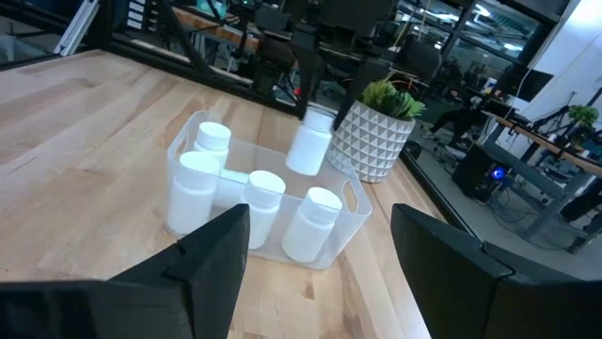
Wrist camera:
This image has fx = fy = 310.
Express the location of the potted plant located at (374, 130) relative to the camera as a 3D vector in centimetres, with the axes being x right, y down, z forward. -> (12.7, -6.4, 50.7)
